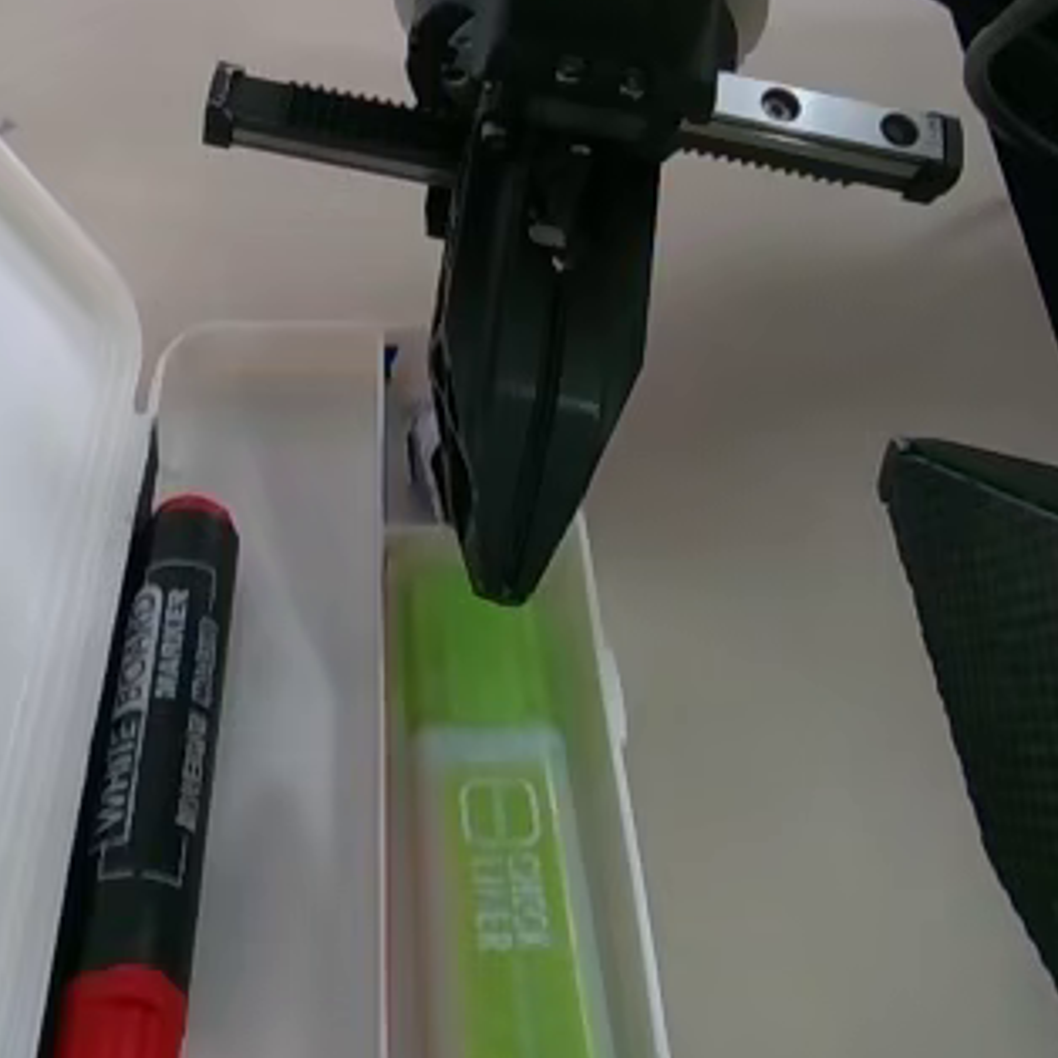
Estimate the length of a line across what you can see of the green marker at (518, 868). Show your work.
True size ≈ 2.6 cm
Opposite edges: (418, 875), (580, 865)
Apparent size = √((580 - 418)² + (875 - 865)²) = 162 px
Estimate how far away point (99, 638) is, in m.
0.24
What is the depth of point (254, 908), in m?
0.22
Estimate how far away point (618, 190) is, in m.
0.21
